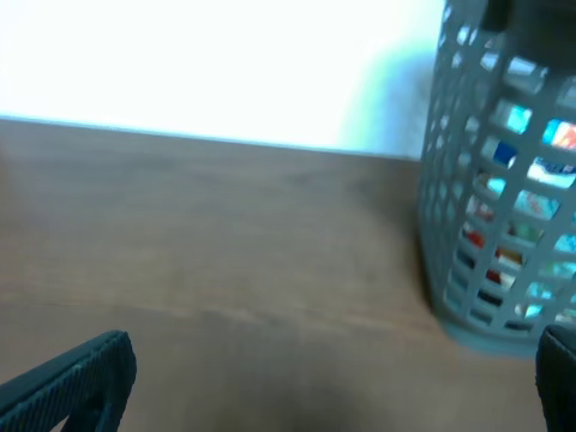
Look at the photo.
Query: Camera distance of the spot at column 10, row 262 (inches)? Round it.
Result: 16 inches
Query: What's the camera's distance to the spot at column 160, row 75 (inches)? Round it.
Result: 23 inches
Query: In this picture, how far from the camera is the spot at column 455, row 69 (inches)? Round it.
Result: 11 inches
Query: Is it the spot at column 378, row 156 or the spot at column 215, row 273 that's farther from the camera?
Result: The spot at column 378, row 156
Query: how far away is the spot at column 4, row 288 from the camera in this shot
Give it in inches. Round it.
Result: 15 inches
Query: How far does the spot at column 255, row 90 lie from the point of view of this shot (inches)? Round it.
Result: 23 inches
